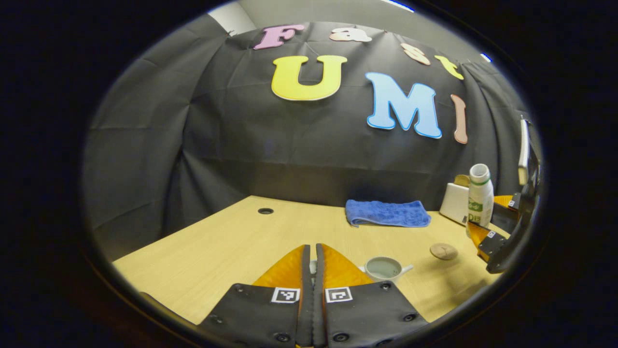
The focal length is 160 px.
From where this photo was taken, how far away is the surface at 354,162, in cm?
About 59.7 centimetres.

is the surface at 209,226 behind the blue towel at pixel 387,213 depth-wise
No.

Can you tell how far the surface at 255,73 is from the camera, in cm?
About 56.5 centimetres.

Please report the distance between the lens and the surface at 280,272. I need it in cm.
About 8.7 centimetres.

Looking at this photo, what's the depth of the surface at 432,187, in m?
About 0.551 metres.

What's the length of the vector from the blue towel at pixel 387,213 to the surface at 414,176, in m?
About 0.243 metres.

